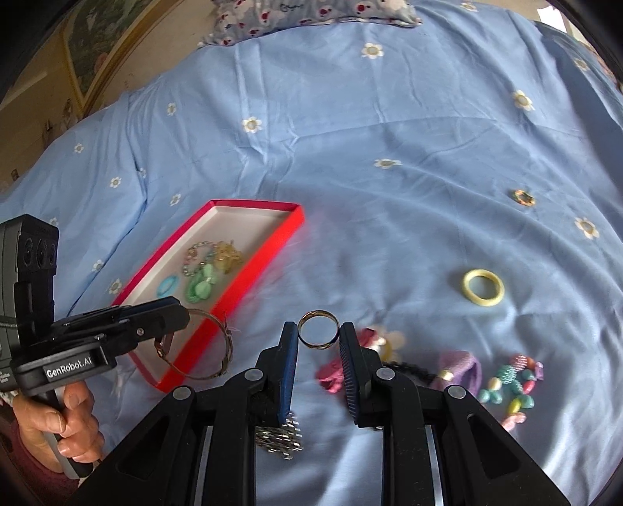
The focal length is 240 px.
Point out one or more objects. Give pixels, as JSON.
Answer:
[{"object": "ring", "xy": [318, 334]}]

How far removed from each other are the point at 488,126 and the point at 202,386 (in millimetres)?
561

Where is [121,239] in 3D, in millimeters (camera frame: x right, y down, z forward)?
(-658, -91, 603)

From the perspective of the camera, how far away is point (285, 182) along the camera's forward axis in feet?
1.323

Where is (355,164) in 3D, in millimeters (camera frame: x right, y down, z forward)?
(67, -178, 384)

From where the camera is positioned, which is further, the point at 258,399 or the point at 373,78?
the point at 373,78

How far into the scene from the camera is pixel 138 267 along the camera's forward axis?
0.424 metres

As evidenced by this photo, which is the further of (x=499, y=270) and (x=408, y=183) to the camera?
(x=408, y=183)

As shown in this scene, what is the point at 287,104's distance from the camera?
1.458 ft

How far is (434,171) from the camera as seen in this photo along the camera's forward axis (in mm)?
308

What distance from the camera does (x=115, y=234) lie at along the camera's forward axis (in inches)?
23.01

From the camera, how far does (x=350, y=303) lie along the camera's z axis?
0.210 meters

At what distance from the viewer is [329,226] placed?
299 mm

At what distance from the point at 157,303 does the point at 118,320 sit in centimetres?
3.8

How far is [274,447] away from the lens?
129 mm

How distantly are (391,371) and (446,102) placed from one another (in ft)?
1.564

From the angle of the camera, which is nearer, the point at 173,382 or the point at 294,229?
the point at 173,382

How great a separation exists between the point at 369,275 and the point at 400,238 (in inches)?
2.22
